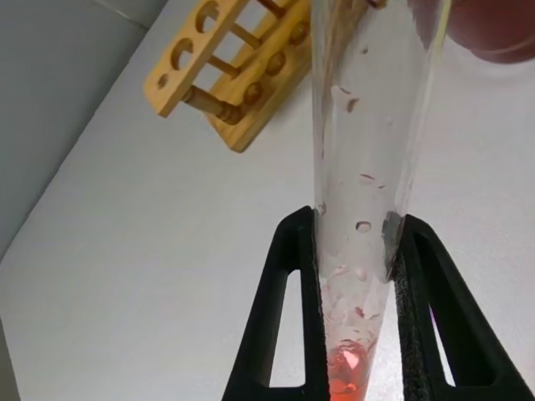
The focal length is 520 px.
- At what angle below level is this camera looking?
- 46°
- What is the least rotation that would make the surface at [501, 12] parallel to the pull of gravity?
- 6°
